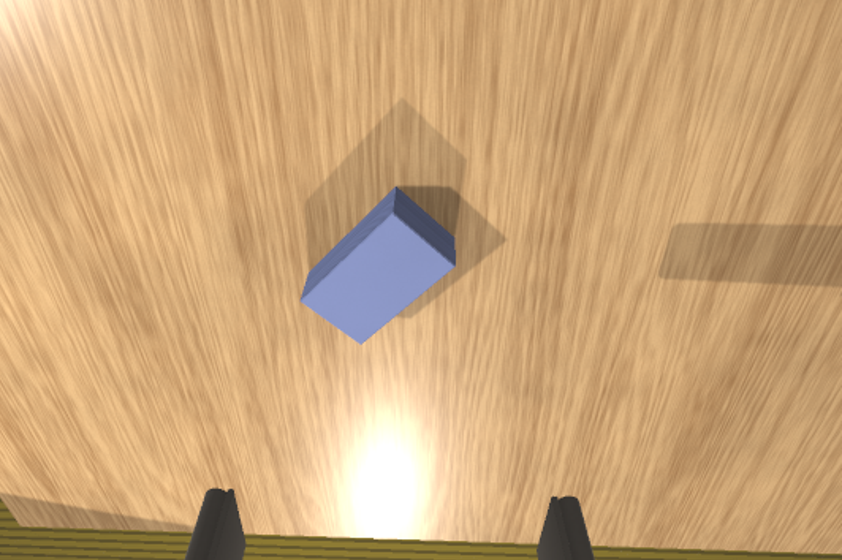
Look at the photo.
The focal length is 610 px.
Question: Operator question: is the surface at x=592, y=287 to the gripper's left in this view?
Answer: no

Question: Operator question: is the surface at x=160, y=529 to the gripper's left in this view?
Answer: yes

Question: How far forward must the end effector still travel before its fingertips draw even with the block, in millimetres?
Answer: 94

Question: Is the gripper going to be short of the surface at x=592, y=287 even after moving 50 mm in the direction it points?
Answer: yes

Question: How far do the fingertips need to slide left or right to match up with the block, in millimetres?
Answer: 6 to the left

